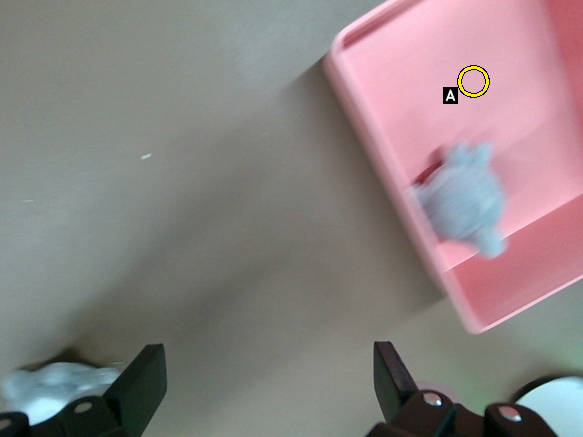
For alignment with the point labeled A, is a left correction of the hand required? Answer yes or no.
No
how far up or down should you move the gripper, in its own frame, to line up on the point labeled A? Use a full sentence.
In the eye-in-hand camera, the up/down gap between the gripper's aim and the point labeled A is 18.1 centimeters up.
